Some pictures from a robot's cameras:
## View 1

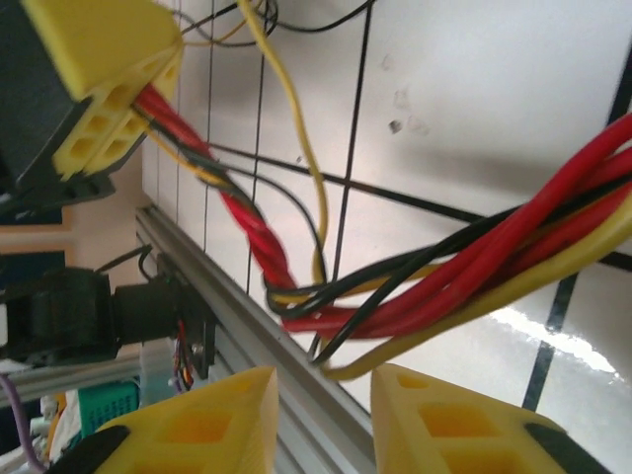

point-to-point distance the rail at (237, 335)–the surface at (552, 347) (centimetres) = 23.5
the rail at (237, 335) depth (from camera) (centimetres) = 30.0
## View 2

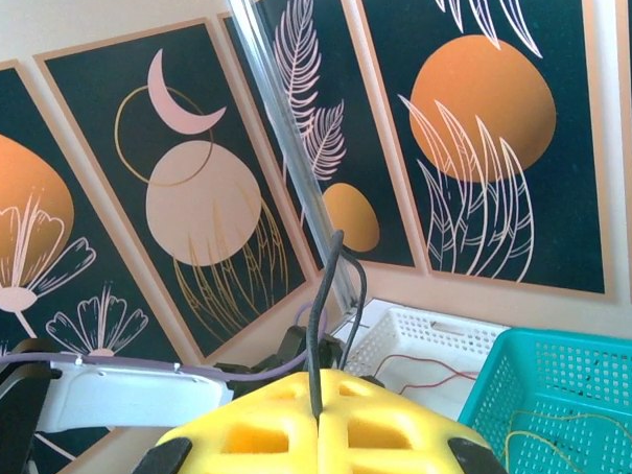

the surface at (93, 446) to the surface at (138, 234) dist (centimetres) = 38.7
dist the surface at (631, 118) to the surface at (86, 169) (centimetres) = 79.6
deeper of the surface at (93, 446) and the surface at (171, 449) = surface at (93, 446)
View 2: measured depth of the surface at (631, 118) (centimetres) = 51.1
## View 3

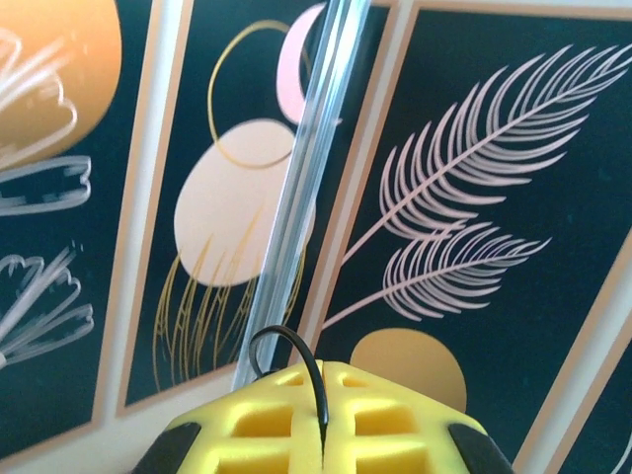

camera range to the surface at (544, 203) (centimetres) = 43.8
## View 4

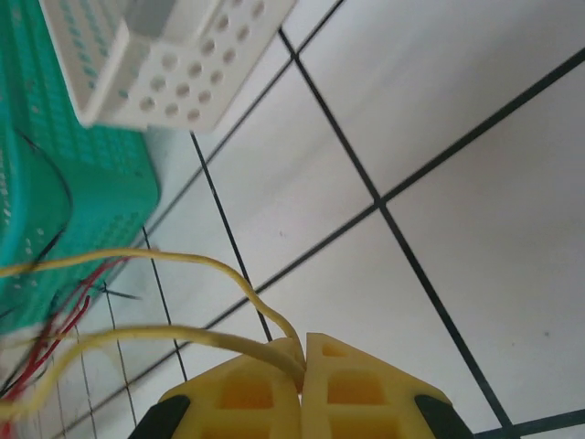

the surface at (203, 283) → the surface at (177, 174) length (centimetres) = 8.9
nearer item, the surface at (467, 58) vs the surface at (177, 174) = surface at (467, 58)
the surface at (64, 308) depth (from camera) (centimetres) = 36.3
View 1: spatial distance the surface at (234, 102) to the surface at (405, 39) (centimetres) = 17.0
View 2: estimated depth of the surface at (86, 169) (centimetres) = 68.7
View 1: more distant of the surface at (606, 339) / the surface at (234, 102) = surface at (234, 102)
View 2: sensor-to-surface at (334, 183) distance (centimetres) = 94.5
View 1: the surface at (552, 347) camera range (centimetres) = 10.7
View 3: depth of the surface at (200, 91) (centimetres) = 43.7
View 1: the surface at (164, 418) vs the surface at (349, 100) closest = surface at (164, 418)
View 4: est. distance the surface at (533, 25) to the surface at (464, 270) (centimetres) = 9.2
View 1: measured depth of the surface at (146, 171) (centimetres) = 57.7
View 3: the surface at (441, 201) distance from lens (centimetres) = 50.6
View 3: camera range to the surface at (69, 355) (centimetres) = 43.3
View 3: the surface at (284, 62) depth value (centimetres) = 51.8
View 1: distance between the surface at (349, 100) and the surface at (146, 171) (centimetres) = 48.4
